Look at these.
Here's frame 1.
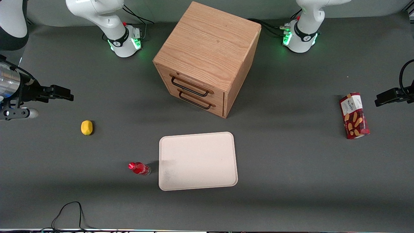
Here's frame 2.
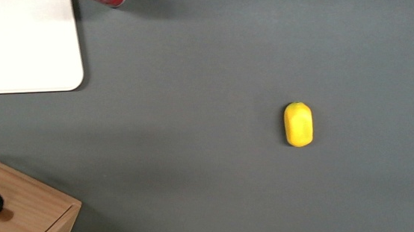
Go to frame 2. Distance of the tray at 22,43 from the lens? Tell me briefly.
Roughly 51.7 cm.

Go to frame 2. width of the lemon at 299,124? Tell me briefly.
Approximately 5.0 cm.

